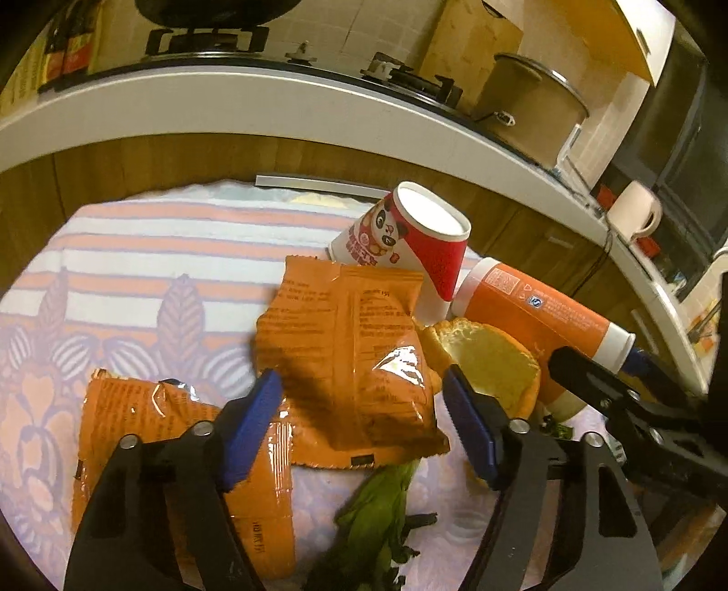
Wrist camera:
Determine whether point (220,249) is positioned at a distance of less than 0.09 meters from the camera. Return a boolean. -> False
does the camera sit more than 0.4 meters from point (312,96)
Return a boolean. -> False
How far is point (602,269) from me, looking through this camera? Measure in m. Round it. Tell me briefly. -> Depth: 0.55 meters.
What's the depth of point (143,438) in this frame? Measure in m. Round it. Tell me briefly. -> Estimated at 0.07 meters.
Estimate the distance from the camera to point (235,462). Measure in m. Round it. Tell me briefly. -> 0.06 meters or so.
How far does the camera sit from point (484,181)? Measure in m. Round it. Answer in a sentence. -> It's roughly 0.29 meters from the lens.
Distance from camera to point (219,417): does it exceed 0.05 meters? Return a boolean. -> True
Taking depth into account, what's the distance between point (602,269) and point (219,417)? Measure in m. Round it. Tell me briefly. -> approx 0.85 meters
